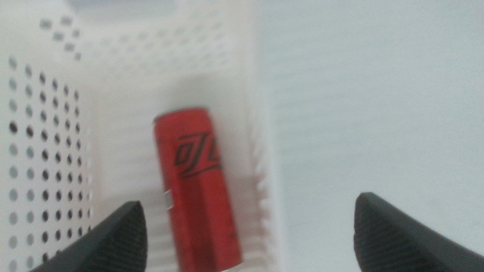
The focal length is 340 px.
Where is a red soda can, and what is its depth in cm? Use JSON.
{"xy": [206, 235], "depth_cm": 25.3}
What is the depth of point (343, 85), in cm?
35.6
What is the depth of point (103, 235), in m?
0.092
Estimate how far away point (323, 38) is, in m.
0.370
